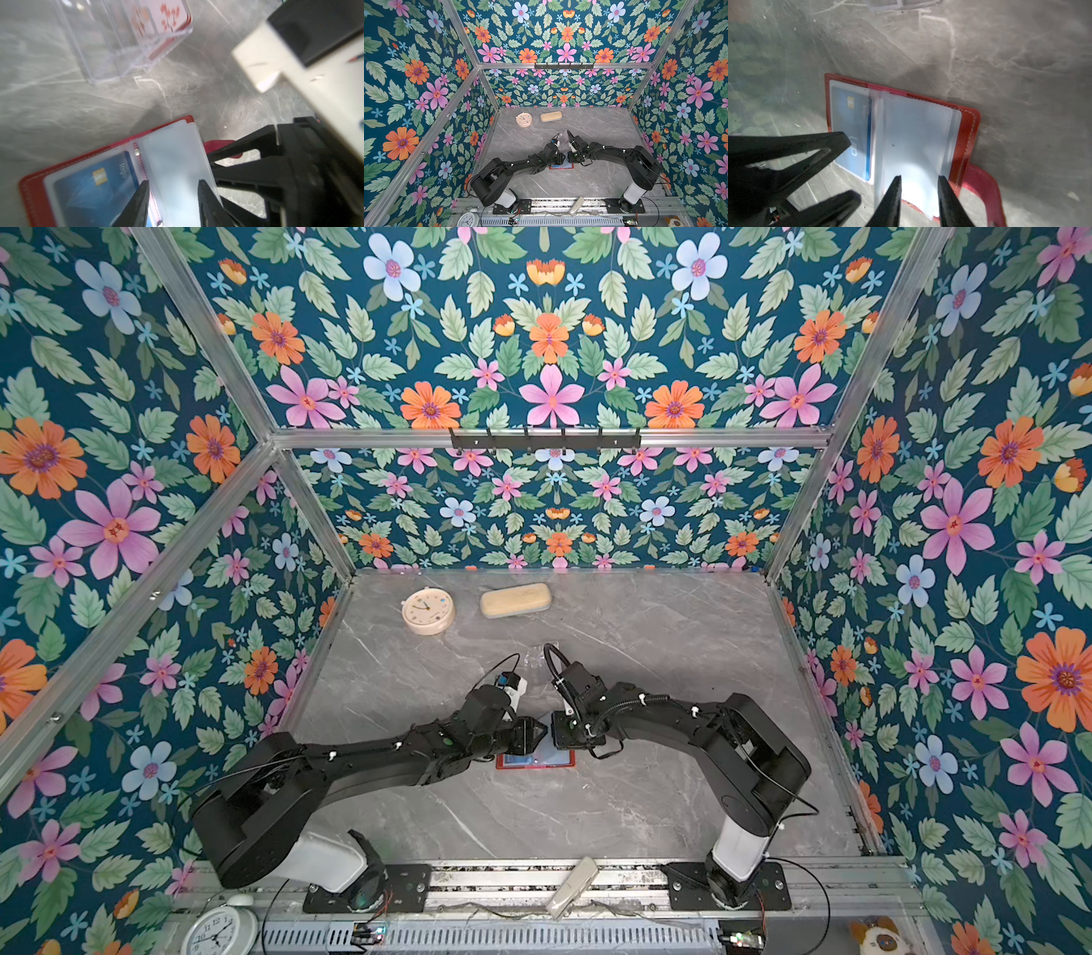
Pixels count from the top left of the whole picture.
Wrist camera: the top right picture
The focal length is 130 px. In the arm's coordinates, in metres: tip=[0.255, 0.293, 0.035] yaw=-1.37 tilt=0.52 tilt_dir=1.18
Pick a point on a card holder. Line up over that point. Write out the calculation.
Card holder: pixel (967, 127)
Where the gripper would land: (926, 166)
Gap right in the image ≈ 0.030 m
Gap up in the image ≈ 0.037 m
Image right, in the arm's axes = (cos(yaw), sin(yaw)) = (cos(-1.37), sin(-1.37)) = (0.199, -0.980)
Image up, in the arm's axes = (-sin(yaw), cos(yaw)) = (0.980, 0.199)
Move = gap right * image right + gap up * image up = 0.030 * (0.199, -0.980) + 0.037 * (0.980, 0.199) = (0.042, -0.022) m
Target = tip + move = (0.255, 0.293) + (0.042, -0.022) = (0.297, 0.271) m
Length of the move = sqrt(0.042^2 + (-0.022)^2) = 0.047 m
Already lined up (within 0.02 m)? 0.047 >= 0.02, so no
